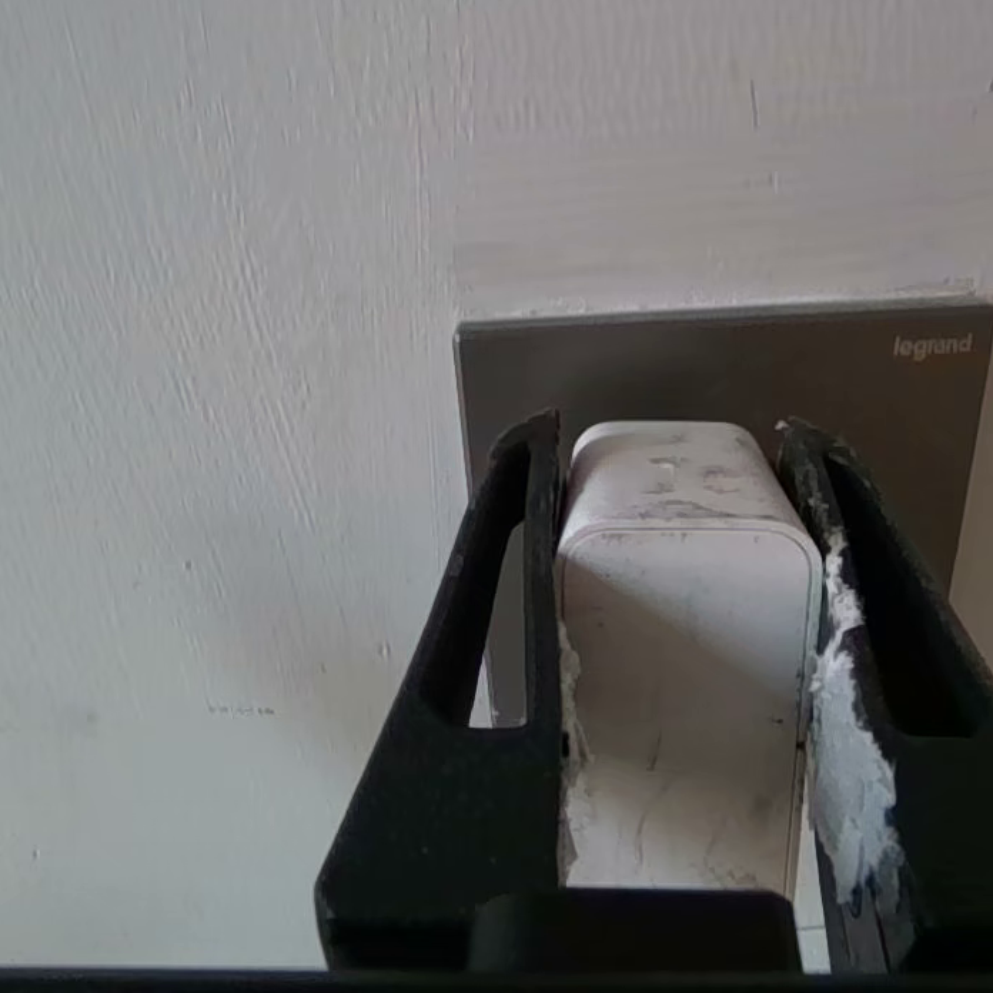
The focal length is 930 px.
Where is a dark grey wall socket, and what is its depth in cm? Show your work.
Position in the image: (889, 380)
Opposite edges: (456, 354), (975, 443)
Apparent size = √((975 − 456)² + (443 − 354)²) = 527 px
Actual size ≈ 8.7 cm
Distance from the camera = focal length × actual size / apparent size = 930 × 8.7 / 527 = 15.4 cm
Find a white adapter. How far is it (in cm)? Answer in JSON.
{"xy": [684, 609], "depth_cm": 9.5}
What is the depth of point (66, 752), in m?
0.183
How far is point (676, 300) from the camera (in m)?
0.148
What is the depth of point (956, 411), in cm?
15.3
